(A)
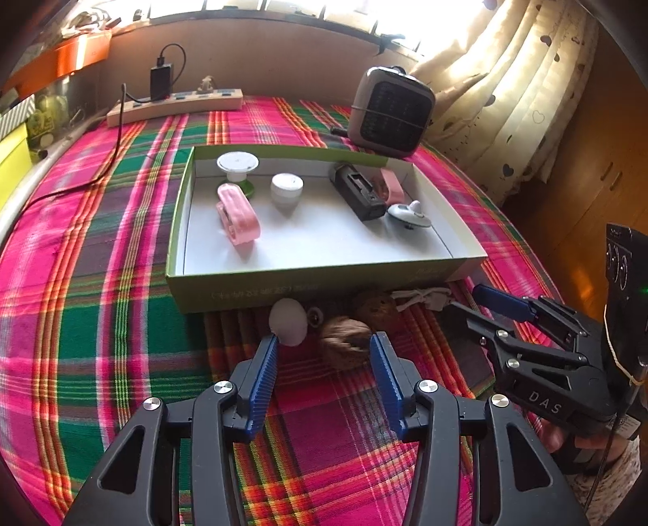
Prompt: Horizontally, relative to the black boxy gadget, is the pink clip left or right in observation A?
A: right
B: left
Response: B

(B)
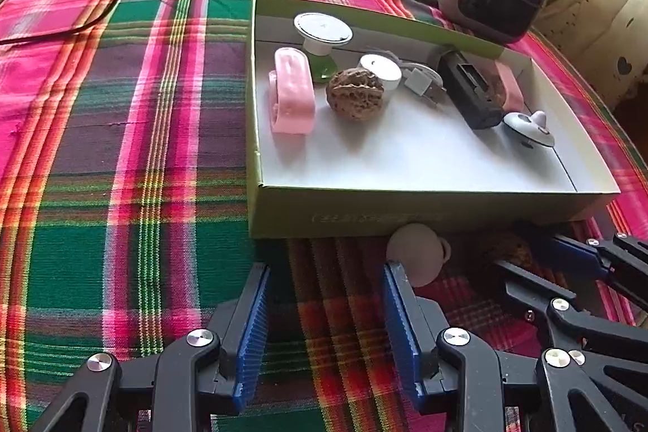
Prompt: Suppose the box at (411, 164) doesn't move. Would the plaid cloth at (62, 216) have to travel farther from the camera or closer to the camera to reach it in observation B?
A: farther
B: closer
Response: A

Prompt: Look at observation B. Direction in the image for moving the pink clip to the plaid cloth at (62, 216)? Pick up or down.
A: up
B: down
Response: B

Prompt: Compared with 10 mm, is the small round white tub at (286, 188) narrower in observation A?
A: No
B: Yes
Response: A

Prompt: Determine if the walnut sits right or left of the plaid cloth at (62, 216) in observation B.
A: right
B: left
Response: A

